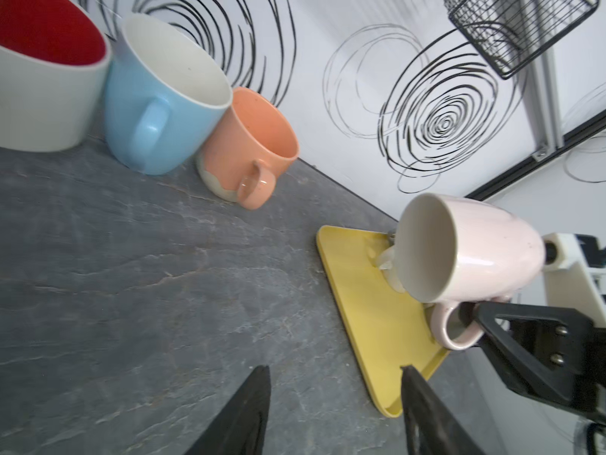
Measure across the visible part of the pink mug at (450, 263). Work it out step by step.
Real size ≈ 9.4 cm
Endpoints: (418, 300), (500, 208)
Apparent size = √((500 - 418)² + (300 - 208)²) = 123 px
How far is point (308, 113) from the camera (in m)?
0.478
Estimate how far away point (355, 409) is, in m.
0.300
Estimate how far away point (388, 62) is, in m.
0.440
